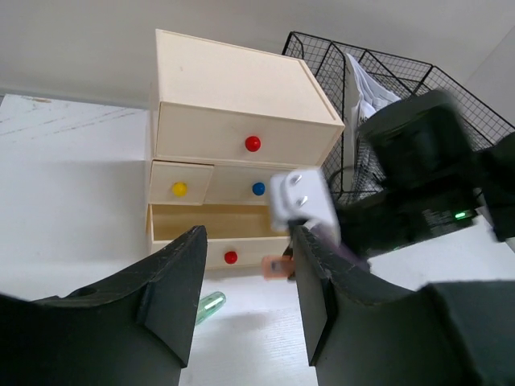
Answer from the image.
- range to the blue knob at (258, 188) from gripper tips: 29.9 centimetres
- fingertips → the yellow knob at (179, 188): 27.1 centimetres
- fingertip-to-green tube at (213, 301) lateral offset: Left: 5.8 centimetres
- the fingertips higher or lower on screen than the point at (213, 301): Higher
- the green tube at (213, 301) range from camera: 44.0 centimetres
